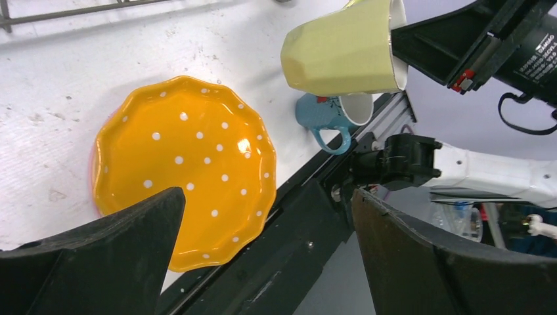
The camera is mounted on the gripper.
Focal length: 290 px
(1) Which is in closer range of the fingertips, the blue mug at [339, 113] or the pale-yellow mug at [339, 62]?
Solution: the pale-yellow mug
(2) Where is the orange dotted plate at [182, 138] left-right relative to the gripper fingers, and how far, in cm? No need to be exact.
Solution: left 9 cm
(3) tcp to the orange dotted plate at [182, 138] along the approach axis, how far
Answer in cm. No need to be exact.
Solution: 12 cm
